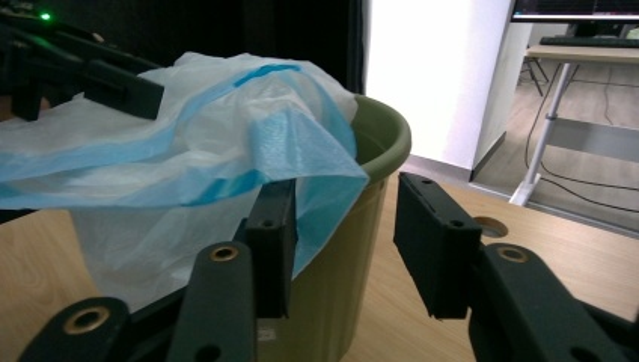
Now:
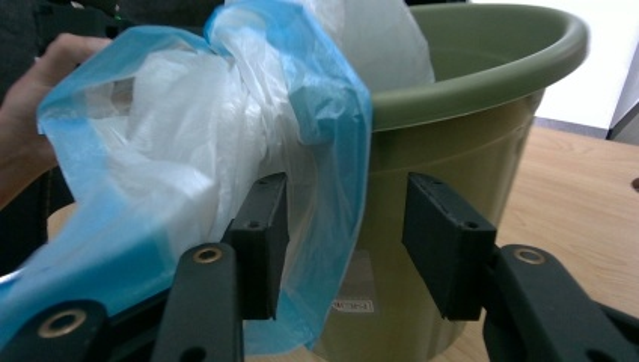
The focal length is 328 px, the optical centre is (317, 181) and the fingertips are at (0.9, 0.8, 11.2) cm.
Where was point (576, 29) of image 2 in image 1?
[406, 133]
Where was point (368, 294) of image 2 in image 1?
[272, 326]
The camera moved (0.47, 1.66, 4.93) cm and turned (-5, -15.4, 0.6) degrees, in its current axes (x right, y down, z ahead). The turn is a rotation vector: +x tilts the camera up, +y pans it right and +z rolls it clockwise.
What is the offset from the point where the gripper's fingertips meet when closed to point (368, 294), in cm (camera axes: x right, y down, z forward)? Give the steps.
Same point in image 1: (272, 326)
Lens distortion: small
With the camera's turn undone = (272, 326) rotated by (5, 15.4, -0.6) degrees = (362, 293)
Shift in x = 362 - 368 = -6 px, too small to triangulate
Depth by eye ~ 16.6 cm
Right of the camera = (x - centre x) * depth / focal length = (368 - 317) * 16.6 / 328 = 2.6 cm
Down from the camera = (y - centre y) * depth / focal length = (294 - 181) * 16.6 / 328 = 5.7 cm
From the fingertips = (right, down, depth) - fingertips = (2.6, 5.7, 16.6) - (0.9, 0.8, 11.2) = (1.7, 4.9, 5.4) cm
Between the fingers? no
